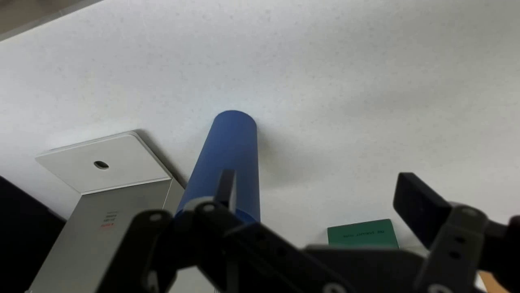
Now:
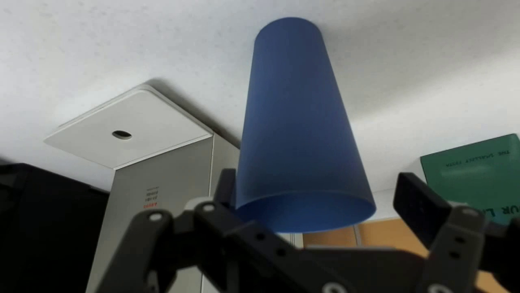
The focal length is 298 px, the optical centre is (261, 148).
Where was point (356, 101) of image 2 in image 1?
[279, 172]
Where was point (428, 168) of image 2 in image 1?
[332, 237]
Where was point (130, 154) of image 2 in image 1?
[100, 182]
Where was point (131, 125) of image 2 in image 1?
[112, 159]
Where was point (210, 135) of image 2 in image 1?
[170, 178]
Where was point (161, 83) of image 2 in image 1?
[144, 133]
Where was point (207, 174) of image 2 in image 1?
[160, 206]
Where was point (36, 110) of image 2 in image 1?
[40, 133]
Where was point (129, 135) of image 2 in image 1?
[106, 166]
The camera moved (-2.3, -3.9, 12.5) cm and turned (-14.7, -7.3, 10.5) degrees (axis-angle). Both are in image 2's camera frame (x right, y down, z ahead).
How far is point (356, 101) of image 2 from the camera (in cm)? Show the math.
Match in image 1: (279, 172)
Lens distortion: small
Corrected for the turn = (279, 172) rotated by (14.7, 7.3, -10.5) degrees = (315, 88)
Parallax in x = 315 - 356 = -41 px
Pixels from centre = 315 - 261 = 54 px
Depth = (focal length × move right - pixels from centre × move ahead) / parallax = (298 × (-2.3) - 54 × 12.5) / (-41) = (-685.4 - 675) / (-41) = -1360.4 / (-41) = 33.2 cm
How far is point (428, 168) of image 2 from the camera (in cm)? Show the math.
Match in image 1: (332, 237)
Lens distortion: small
Corrected for the turn = (332, 237) rotated by (14.7, 7.3, -10.5) degrees = (378, 143)
Parallax in x = 378 - 428 = -50 px
Pixels from centre = 378 - 261 = 117 px
Depth = (focal length × move right - pixels from centre × move ahead) / parallax = (298 × (-2.3) - 117 × 12.5) / (-50) = (-685.4 - 1462.5) / (-50) = -2147.9 / (-50) = 43.0 cm
